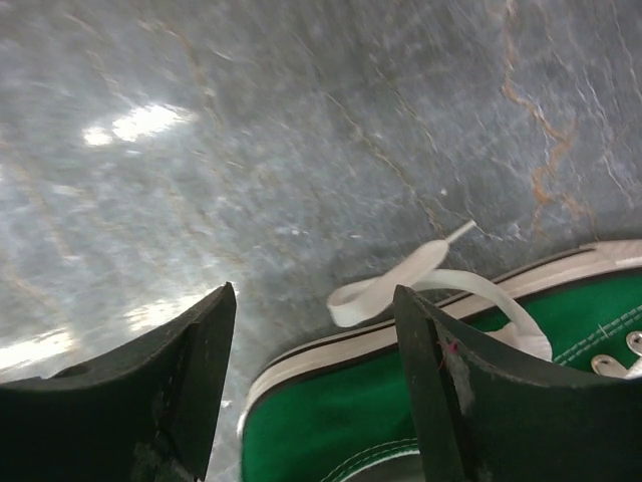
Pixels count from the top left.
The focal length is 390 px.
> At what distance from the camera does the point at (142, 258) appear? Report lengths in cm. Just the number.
18.4
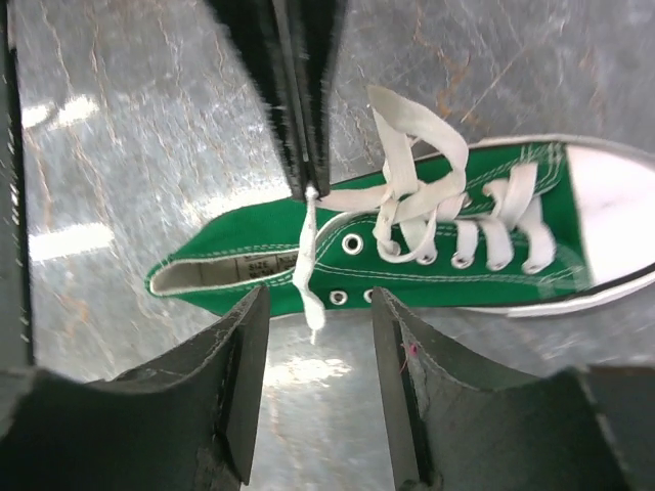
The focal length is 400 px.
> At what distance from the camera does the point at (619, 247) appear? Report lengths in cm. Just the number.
18.1
